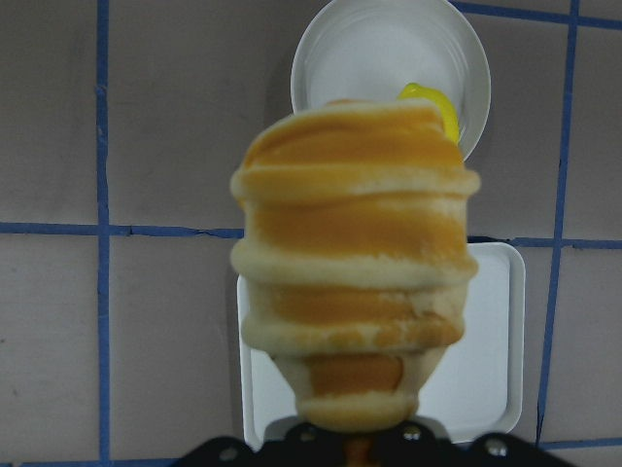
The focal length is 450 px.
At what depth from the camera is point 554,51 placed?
47.2 centimetres

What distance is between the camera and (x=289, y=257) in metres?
0.110

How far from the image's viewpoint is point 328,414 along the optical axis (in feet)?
0.359

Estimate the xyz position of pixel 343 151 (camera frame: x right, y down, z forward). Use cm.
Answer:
(0.6, -1.9, 10.8)

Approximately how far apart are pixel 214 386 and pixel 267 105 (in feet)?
0.948

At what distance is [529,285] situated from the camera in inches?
19.49

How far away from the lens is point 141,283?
44.0 centimetres

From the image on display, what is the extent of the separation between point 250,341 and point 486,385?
459 millimetres

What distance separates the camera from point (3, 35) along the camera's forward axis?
0.401m

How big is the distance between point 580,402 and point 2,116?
26.69 inches

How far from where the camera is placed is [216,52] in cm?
42.8

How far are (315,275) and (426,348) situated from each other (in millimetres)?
33

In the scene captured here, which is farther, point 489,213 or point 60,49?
point 489,213

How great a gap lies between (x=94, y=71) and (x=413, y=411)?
1.388 feet

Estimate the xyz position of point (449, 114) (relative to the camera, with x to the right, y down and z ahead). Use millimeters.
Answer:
(119, -104, 403)

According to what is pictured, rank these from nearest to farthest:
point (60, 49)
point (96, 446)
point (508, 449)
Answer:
point (508, 449) → point (60, 49) → point (96, 446)

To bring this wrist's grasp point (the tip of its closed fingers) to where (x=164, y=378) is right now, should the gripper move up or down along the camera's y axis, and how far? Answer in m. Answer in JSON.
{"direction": "down", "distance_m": 0.090}

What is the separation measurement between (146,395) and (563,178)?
0.495 metres

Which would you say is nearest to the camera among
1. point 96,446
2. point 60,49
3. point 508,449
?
point 508,449

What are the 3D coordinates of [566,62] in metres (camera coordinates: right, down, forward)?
(0.265, -0.178, 0.476)

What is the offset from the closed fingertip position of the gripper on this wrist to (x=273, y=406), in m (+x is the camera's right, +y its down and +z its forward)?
(-0.056, 0.123, 0.309)

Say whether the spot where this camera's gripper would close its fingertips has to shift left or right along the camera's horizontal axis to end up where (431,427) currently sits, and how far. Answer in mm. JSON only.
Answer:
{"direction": "right", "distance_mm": 18}

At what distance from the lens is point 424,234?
0.354 ft

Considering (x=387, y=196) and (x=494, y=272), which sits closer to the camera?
(x=387, y=196)

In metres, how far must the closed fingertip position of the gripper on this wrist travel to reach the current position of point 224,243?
0.309

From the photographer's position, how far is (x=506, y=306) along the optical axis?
49.4 cm
